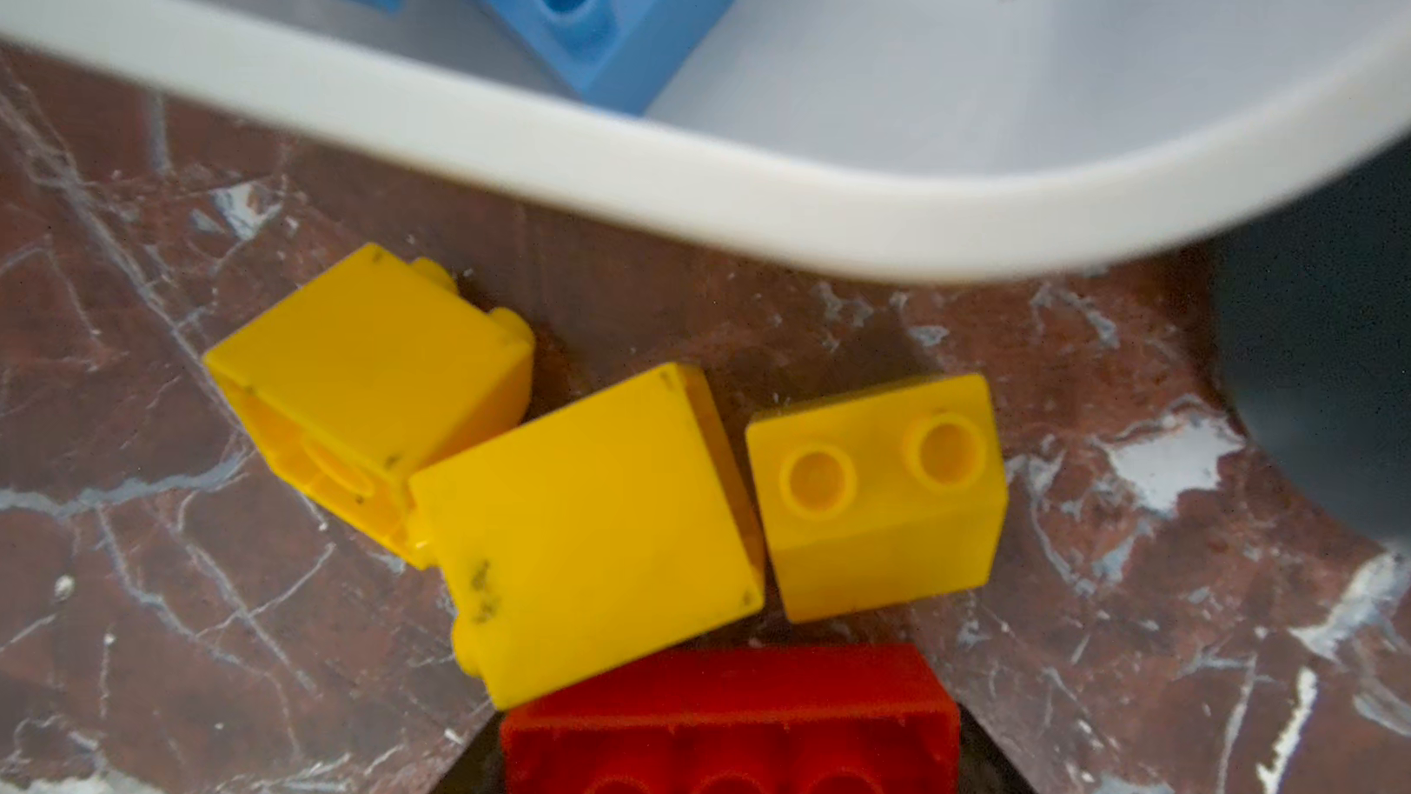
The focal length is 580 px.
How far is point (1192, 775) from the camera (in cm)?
10.3
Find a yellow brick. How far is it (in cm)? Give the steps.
Position in the image: (877, 470)
Endpoints: (763, 521), (1001, 471)
Apparent size = √((1001 - 763)² + (521 - 471)²) = 243 px
Actual size ≈ 3.1 cm
Distance from the camera = focal length × actual size / apparent size = 580 × 3.1 / 243 = 7.4 cm
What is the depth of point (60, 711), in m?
0.115
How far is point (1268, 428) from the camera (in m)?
0.092
